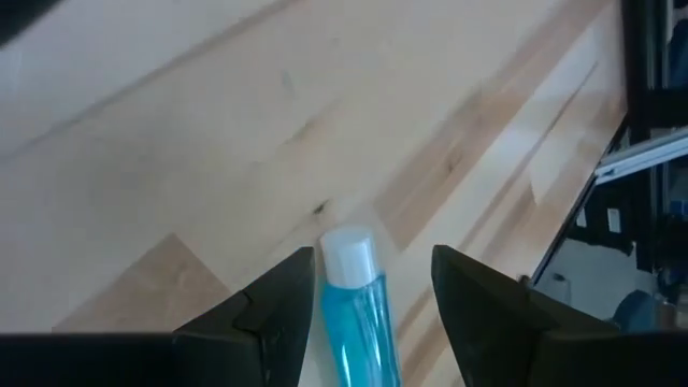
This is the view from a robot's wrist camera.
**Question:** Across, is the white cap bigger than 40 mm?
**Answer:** No.

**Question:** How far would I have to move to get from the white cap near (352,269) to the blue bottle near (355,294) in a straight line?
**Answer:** 11 mm.

